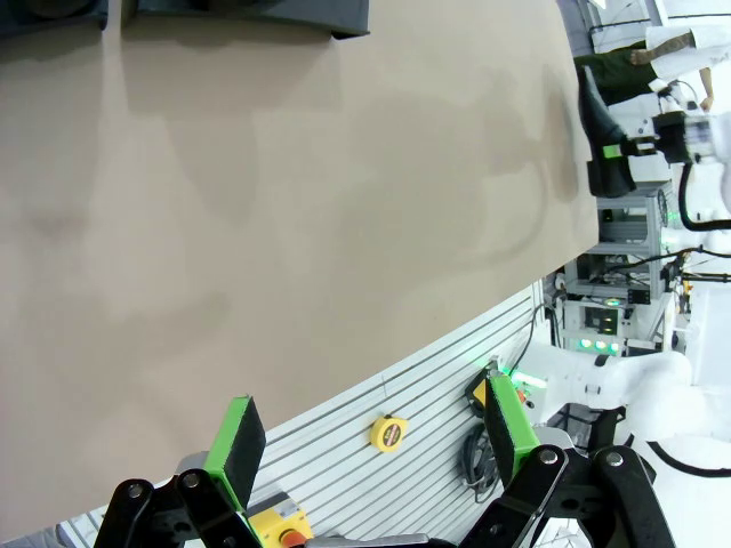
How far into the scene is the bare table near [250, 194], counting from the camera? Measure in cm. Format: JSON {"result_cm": 35.6}
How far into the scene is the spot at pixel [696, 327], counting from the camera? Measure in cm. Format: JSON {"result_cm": 214.2}
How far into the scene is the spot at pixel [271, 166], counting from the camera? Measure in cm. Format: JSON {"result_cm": 36.7}
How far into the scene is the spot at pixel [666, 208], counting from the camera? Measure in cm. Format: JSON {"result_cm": 209.9}
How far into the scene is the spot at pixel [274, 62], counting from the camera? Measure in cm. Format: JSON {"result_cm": 35.5}
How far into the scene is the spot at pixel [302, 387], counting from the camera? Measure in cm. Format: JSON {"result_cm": 40.4}
